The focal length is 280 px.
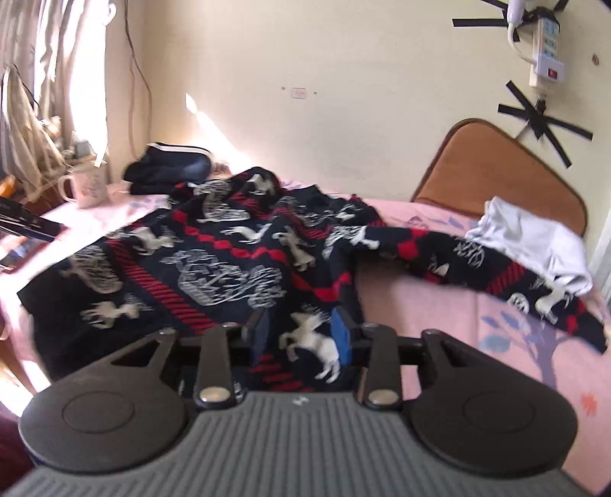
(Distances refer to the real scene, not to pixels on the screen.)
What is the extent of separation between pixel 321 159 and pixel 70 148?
924mm

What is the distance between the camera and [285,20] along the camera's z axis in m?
0.507

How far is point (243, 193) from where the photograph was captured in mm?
514

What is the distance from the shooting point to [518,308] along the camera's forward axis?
0.278m

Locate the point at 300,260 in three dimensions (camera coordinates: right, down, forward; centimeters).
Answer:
(-0.1, 1.7, 34.5)

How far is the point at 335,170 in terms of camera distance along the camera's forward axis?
2.083 feet

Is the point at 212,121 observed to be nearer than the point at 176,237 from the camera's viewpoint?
No

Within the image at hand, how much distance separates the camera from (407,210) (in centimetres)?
53.1

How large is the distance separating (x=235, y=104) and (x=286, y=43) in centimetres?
21.7

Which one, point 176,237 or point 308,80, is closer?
point 176,237

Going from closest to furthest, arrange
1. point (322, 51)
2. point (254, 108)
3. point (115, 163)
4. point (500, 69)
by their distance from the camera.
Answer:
point (500, 69) < point (322, 51) < point (254, 108) < point (115, 163)

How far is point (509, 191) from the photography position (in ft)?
1.475

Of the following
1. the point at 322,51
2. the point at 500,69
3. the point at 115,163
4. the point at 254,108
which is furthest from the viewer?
the point at 115,163

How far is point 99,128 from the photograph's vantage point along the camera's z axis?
2.432 ft

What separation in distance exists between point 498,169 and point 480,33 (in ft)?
0.927

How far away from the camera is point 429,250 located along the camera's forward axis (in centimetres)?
31.4

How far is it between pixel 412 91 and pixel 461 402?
1.904ft

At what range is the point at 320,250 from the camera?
370 mm

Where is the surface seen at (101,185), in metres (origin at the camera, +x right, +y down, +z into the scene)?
(-0.453, -0.138, 0.516)

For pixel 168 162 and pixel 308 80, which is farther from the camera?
pixel 168 162

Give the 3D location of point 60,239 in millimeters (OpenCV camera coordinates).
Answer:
(-475, -14, 411)

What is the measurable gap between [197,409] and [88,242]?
0.501 m

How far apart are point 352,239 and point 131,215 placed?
0.440m
